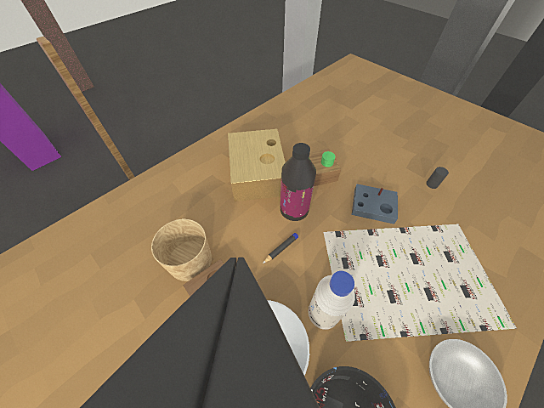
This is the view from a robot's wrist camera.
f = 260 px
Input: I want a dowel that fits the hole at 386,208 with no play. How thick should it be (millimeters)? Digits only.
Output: 28
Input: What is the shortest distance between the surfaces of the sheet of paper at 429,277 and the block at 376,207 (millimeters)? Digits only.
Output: 9
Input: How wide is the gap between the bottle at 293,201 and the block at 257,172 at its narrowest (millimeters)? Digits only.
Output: 7
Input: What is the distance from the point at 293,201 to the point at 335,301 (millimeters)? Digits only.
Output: 221
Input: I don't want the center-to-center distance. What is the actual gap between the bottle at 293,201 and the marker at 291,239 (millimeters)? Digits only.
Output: 34
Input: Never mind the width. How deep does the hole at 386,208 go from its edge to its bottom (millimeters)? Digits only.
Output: 15
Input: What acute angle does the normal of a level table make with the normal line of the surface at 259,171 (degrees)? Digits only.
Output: 0
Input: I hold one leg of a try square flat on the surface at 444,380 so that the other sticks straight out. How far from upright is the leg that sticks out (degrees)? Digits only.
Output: 1
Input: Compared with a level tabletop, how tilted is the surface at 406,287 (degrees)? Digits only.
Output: 0
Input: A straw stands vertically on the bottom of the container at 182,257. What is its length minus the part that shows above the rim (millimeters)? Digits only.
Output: 76
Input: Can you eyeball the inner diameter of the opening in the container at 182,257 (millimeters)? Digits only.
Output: 90
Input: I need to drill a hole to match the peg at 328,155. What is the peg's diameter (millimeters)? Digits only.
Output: 30
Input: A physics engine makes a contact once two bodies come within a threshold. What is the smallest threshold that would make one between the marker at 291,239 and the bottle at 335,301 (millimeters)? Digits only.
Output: 106
